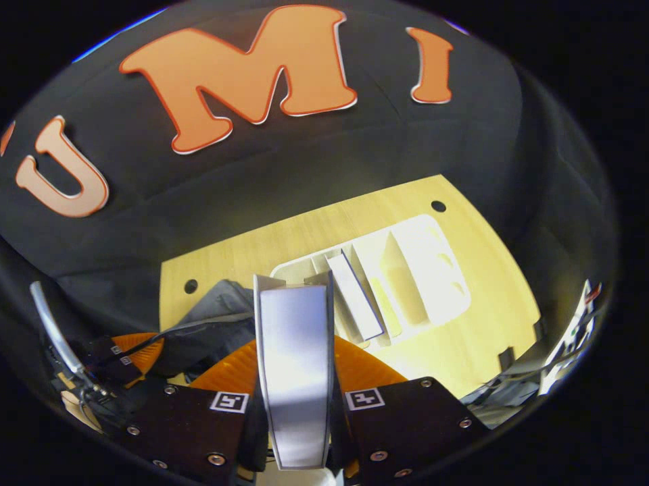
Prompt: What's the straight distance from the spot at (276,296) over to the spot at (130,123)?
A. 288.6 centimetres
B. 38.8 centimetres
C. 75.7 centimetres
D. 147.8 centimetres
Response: B.

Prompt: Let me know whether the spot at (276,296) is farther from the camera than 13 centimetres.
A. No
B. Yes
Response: A.

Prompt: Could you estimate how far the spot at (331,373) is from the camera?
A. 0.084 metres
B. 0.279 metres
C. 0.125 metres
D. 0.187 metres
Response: A.

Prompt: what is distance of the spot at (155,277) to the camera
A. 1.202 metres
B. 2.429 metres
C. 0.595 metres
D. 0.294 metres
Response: C.

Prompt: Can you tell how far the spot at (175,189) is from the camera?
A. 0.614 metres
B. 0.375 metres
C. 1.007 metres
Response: B.

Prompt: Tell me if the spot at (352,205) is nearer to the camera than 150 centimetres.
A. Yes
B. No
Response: A.

